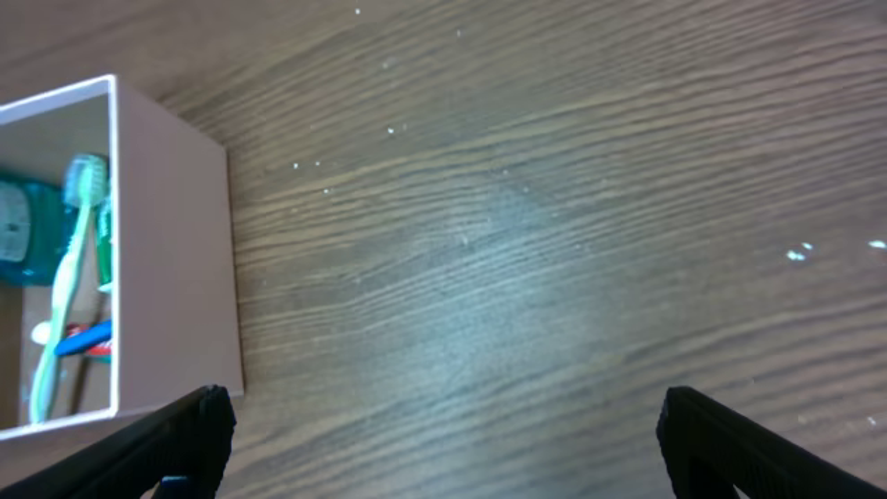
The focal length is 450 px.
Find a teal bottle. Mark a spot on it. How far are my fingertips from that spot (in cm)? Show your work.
Where the fingertips would meet: pixel (438, 412), depth ≈ 9.5 cm
Teal bottle: pixel (38, 216), depth ≈ 32.3 cm
Ahead = object depth − fingertip depth = 32.3 − 9.5 = 22.8 cm
Right of the fingertips ≈ -29.1 cm
Down from the fingertips ≈ -5.7 cm
Straight-line distance = √(ahead² + right² + down²) = √(22.8² + (-29.1)² + (-5.7)²) = 37.4 cm
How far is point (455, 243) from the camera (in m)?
0.30
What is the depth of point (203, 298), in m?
0.28
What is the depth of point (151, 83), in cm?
37.8
